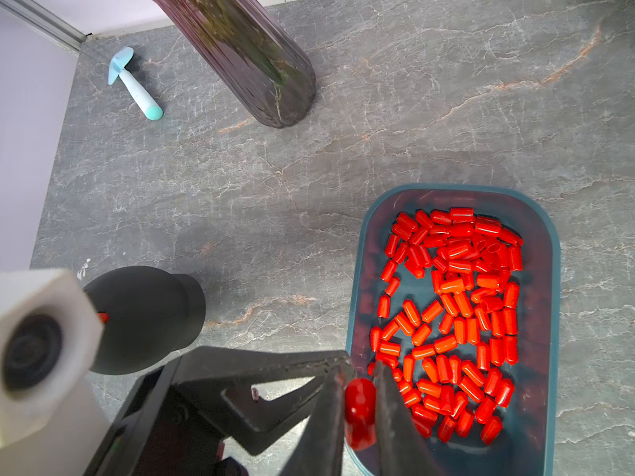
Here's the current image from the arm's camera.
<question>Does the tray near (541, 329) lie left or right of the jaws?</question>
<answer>right</answer>
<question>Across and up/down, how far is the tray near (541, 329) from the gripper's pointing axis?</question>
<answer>Go 151 mm to the right and 79 mm down.</answer>
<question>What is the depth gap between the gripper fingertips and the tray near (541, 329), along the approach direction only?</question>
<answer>103 mm in the pointing direction.</answer>
